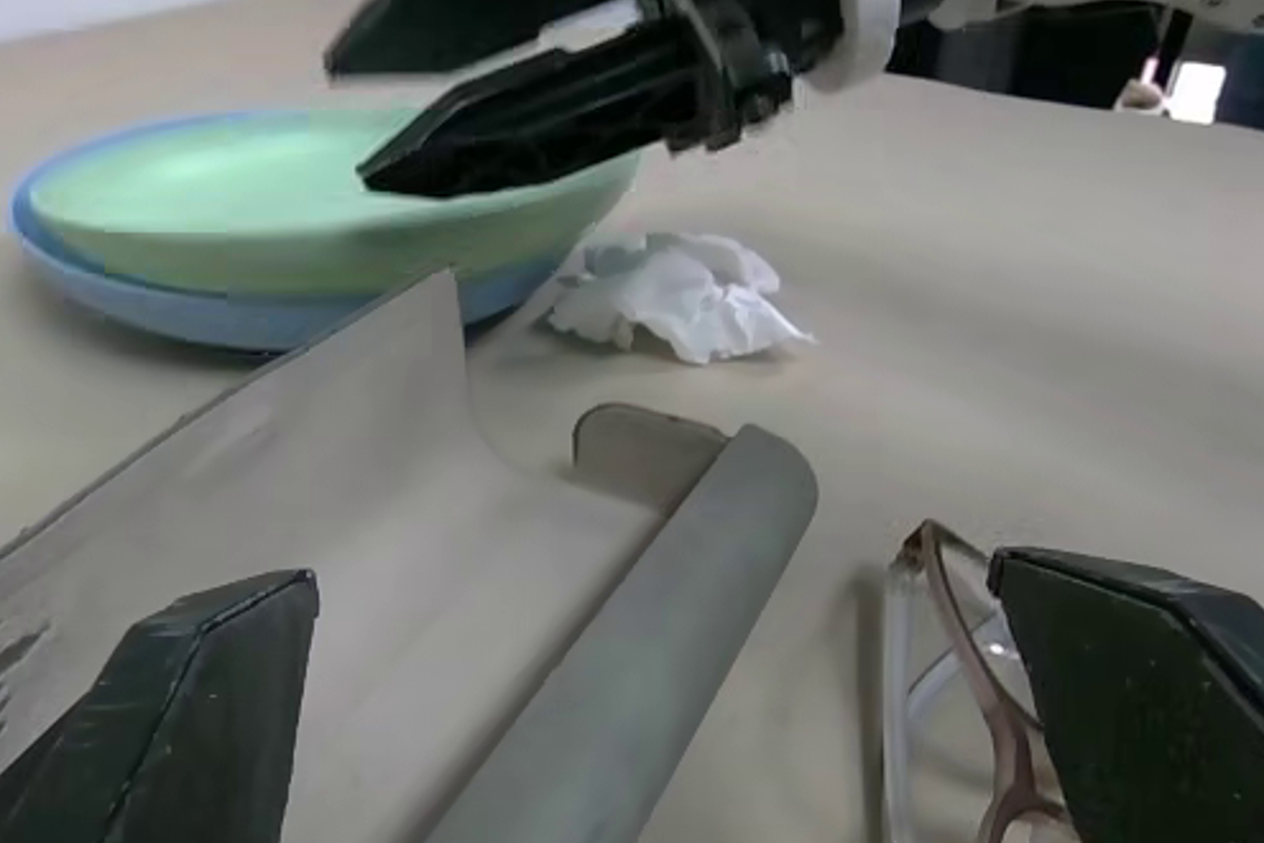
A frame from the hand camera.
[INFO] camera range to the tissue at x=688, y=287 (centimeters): 30
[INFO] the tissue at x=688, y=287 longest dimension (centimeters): 6
